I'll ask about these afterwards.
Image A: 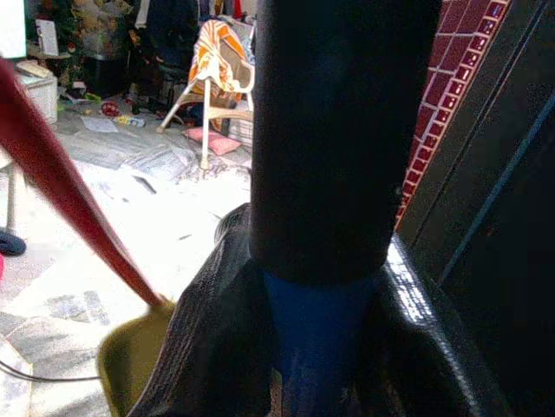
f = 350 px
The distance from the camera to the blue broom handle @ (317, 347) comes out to 62 mm.
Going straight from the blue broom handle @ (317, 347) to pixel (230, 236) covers 28 mm.
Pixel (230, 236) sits 75 mm from the camera.
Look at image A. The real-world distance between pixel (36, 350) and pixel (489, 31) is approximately 1138 mm.
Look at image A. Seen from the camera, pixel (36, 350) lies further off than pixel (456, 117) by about 412 mm.
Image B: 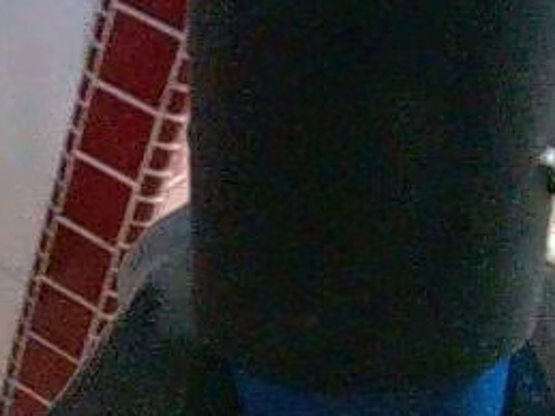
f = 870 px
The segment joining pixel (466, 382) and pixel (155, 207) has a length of 456 mm.
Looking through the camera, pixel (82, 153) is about 519 mm away.
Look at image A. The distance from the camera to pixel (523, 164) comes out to 470 mm.
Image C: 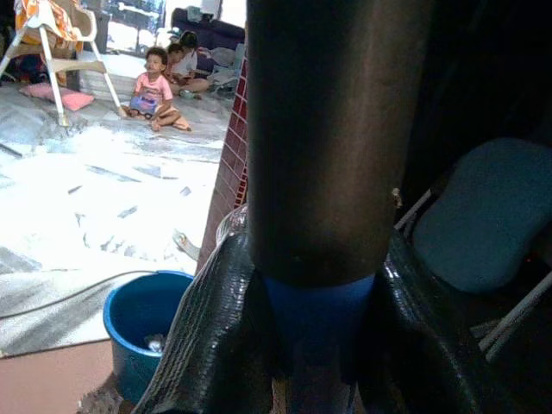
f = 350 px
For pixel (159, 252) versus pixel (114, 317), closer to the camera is pixel (114, 317).
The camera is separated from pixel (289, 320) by 63 mm.
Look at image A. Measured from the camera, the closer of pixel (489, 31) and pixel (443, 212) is pixel (489, 31).
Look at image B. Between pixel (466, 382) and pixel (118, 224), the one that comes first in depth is pixel (466, 382).
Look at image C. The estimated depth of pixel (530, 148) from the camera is 927 mm.
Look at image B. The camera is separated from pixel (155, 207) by 508 mm.
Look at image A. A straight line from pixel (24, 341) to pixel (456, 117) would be 1091 mm long.
